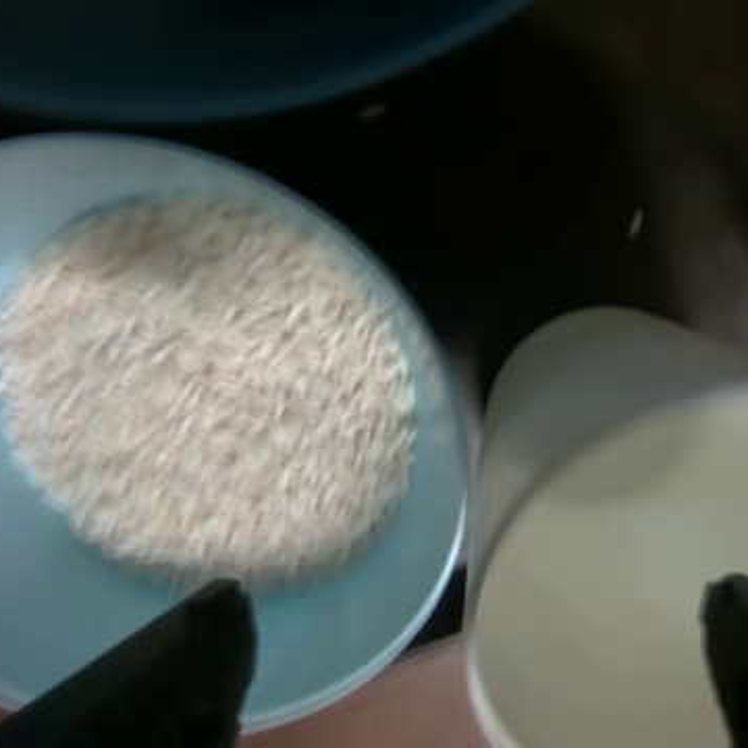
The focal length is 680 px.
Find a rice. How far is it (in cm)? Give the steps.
Pixel: (206, 385)
Edges: (6, 420), (405, 365)
Size in pixels = sqrt((405 - 6)^2 + (420 - 365)^2) = 403 px
True size ≈ 9.0 cm
Distance = focal length * true size / size in pixels = 680 * 9.0 / 403 = 15.2 cm
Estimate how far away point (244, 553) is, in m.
0.166
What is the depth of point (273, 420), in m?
0.157
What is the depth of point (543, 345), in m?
0.150
